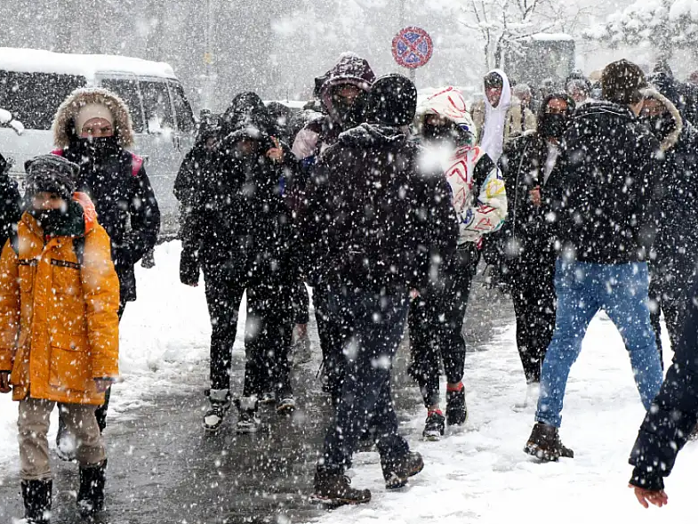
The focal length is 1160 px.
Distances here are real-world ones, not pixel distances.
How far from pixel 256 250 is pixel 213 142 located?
67cm

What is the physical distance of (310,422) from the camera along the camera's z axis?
6.94 meters

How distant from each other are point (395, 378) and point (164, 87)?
28.8ft

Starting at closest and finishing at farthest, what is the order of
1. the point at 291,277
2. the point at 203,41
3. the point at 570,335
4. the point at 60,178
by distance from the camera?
the point at 60,178
the point at 570,335
the point at 291,277
the point at 203,41

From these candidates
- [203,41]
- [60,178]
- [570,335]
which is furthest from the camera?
[203,41]

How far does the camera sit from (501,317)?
10.8 meters

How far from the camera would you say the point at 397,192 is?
5.25 meters

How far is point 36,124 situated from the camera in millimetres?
14450

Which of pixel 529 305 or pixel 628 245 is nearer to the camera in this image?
pixel 628 245

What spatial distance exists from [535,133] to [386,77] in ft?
5.22

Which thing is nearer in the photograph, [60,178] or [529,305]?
[60,178]

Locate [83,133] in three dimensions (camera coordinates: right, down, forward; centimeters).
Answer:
(-132, -63, 576)

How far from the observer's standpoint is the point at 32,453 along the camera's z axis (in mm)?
4833

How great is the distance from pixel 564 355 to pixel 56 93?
33.8ft

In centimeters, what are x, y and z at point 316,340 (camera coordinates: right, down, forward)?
(-28, 66, 978)

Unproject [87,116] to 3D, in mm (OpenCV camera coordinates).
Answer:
(-1290, -715, 5742)

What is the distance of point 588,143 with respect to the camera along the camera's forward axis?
18.6ft

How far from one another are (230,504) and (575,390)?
2.96 meters

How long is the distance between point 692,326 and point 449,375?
3507 mm

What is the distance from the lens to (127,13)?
41194 millimetres

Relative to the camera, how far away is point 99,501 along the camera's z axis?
5180 mm

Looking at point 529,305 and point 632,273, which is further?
point 529,305

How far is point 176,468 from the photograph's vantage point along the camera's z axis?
19.6 ft
